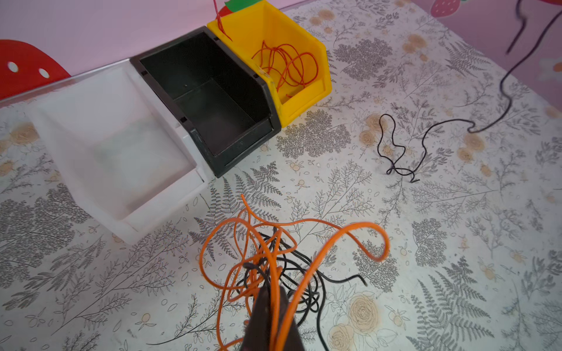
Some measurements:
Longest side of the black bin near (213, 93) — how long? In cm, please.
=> about 18.4 cm
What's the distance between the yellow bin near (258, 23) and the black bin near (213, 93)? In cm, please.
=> about 14.0 cm
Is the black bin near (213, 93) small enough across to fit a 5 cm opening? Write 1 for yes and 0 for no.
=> 0
